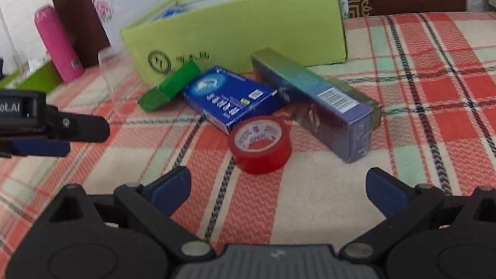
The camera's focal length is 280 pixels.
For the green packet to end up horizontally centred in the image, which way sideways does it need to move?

Right.

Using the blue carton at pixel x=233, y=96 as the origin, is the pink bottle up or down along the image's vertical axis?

Up.

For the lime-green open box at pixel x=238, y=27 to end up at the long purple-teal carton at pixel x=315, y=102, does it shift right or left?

Right.

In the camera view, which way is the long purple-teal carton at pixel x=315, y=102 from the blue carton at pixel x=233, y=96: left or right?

Right.

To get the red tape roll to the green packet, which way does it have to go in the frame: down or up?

Up.

